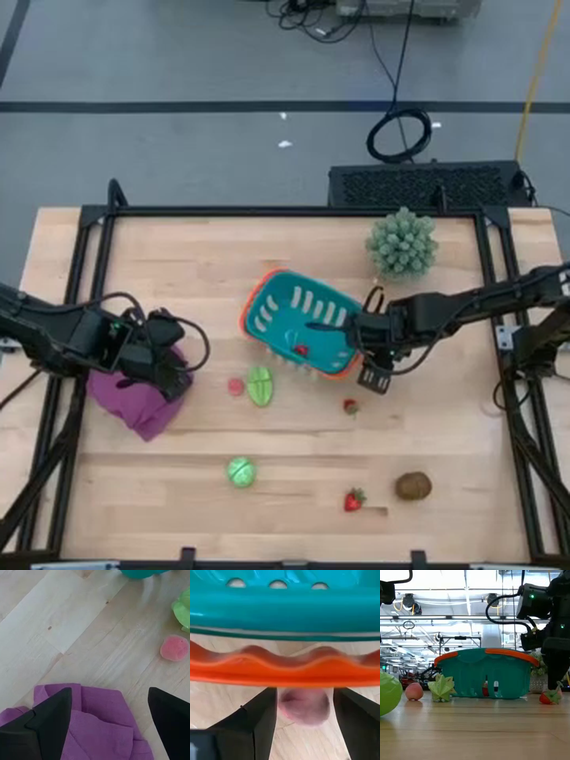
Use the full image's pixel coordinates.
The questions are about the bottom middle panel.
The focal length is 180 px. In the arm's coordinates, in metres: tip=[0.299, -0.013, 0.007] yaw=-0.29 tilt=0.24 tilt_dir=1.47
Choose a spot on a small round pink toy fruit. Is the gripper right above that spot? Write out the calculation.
Small round pink toy fruit: at (303, 705)
Where the gripper would land: (303, 686)
Error right in the picture ≈ 0.000 m
Error up in the picture ≈ -0.014 m
Picture right, in the arm's axes = (cos(yaw), sin(yaw)) = (cos(-0.29), sin(-0.29)) = (0.958, -0.286)
Picture up, in the arm's axes = (-sin(yaw), cos(yaw)) = (0.286, 0.958)
Move = error right · picture right + error up · picture up = 0.000 · (0.958, -0.286) + (-0.014) · (0.286, 0.958) = (-0.004, -0.013) m
Goal = tip + move = (0.299, -0.013) + (-0.004, -0.013) = (0.295, -0.026) m
Length of the move = √((-0.004)² + (-0.013)²) = 0.014 m
Lined up (within 0.02 m)? 0.014 < 0.02, so yes
